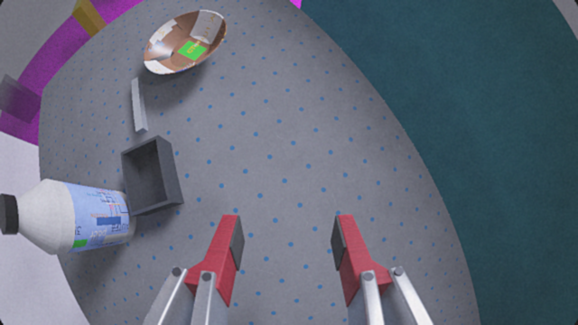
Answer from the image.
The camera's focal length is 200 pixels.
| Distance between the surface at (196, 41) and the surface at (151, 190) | 20.8 centimetres |
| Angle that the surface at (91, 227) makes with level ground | 90 degrees |
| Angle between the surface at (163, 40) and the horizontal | 43 degrees |
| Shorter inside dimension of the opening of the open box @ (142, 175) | 4.8 centimetres |
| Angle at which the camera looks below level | 78 degrees |
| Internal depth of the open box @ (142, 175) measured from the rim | 2.8 centimetres |
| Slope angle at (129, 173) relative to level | 89 degrees |
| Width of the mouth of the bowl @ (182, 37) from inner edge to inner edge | 11.6 centimetres |
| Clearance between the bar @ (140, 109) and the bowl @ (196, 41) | 3.0 centimetres |
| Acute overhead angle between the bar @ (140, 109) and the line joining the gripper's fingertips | 66 degrees |
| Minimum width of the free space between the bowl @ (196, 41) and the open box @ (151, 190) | 7.4 centimetres |
